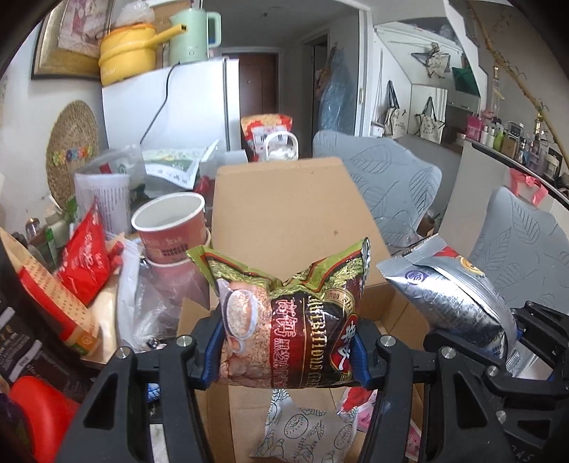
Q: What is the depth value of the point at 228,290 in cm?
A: 7.7 centimetres
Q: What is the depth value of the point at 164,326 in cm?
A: 16.6 centimetres
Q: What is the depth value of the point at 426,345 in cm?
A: 9.4 centimetres
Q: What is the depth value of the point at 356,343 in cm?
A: 7.6 centimetres
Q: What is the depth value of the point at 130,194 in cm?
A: 28.3 centimetres
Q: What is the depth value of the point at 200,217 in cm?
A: 21.5 centimetres
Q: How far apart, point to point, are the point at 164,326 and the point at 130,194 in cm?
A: 23.7 centimetres
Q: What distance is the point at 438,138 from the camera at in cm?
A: 167.4 centimetres
